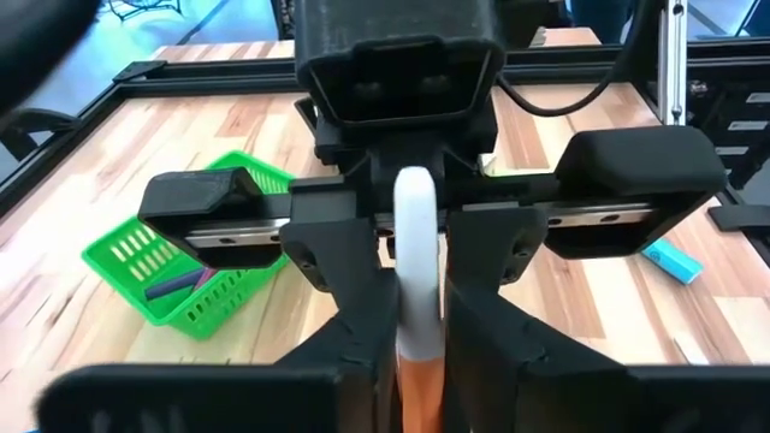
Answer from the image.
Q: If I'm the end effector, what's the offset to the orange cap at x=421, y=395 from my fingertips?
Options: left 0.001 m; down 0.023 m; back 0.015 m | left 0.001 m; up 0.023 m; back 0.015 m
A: left 0.001 m; down 0.023 m; back 0.015 m
